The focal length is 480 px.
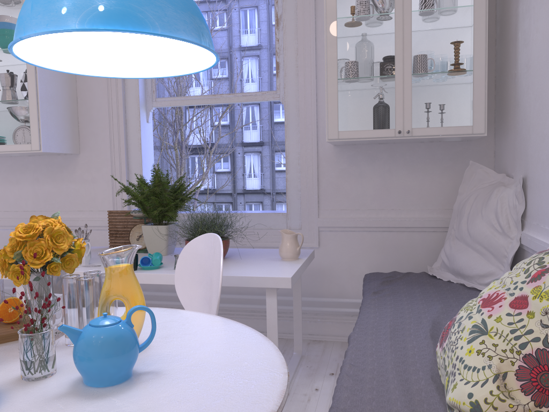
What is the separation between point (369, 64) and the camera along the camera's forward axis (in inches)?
99.3

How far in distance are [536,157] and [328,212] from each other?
1282 millimetres

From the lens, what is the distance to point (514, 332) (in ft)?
3.27

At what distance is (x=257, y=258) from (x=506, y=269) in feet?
3.99

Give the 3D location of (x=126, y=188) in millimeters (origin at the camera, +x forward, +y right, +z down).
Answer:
(2591, -805, -98)

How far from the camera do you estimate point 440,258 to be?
2.78m

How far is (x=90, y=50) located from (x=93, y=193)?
6.52 ft

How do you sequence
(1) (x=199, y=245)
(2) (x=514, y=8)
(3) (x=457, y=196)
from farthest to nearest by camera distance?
(3) (x=457, y=196), (2) (x=514, y=8), (1) (x=199, y=245)

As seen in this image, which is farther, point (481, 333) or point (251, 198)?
point (251, 198)

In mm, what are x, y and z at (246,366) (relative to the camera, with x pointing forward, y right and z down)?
(1106, -64, 372)

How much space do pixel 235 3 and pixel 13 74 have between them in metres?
1.50

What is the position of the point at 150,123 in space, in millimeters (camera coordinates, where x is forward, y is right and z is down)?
(3452, -897, -601)

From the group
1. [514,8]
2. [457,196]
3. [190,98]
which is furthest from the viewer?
[190,98]

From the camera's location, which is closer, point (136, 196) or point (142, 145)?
point (136, 196)

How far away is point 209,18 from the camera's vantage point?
3.25 meters

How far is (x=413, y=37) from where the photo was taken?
2464 mm

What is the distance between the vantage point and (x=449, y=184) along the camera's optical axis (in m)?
2.85

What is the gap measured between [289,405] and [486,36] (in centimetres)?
205

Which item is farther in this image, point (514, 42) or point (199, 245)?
point (514, 42)

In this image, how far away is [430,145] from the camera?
113 inches

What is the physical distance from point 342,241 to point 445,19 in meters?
1.39

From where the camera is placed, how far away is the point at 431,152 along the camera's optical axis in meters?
2.86

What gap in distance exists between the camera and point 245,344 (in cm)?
124
